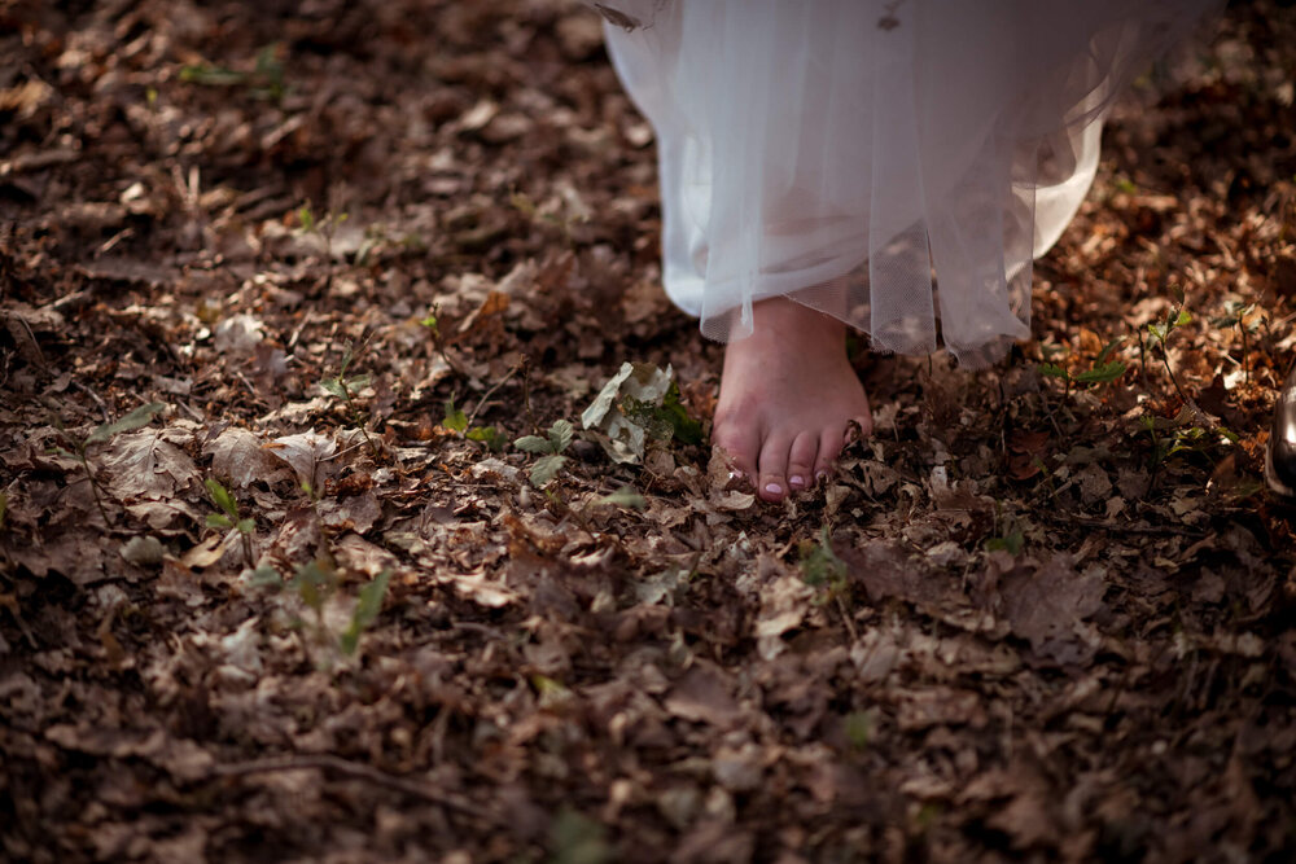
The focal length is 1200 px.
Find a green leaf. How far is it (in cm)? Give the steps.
Location: (366, 610)
Edge pixels: (344, 652), (389, 568)
Span in the image = √((389 - 344)² + (652 - 568)²) = 95 px
Physical span ≈ 5.4 cm
Distance = focal length × physical span / span in the image = 1200 × 5.4 / 95 = 68.2 cm
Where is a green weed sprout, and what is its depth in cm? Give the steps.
Location: (103, 437)
Edge pixels: (82, 469), (150, 402)
Span in the image = √((150 - 82)² + (469 - 402)²) = 95 px
Physical span ≈ 6.1 cm
Distance = focal length × physical span / span in the image = 1200 × 6.1 / 95 = 77.1 cm
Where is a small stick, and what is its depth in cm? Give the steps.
Location: (349, 772)
Edge pixels: (214, 767), (481, 811)
Span in the image = √((481 - 214)² + (811 - 767)²) = 271 px
Physical span ≈ 14.4 cm
Distance = focal length × physical span / span in the image = 1200 × 14.4 / 271 = 63.8 cm
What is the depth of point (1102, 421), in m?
0.88
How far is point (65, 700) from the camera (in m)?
0.69
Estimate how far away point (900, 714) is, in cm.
68.7
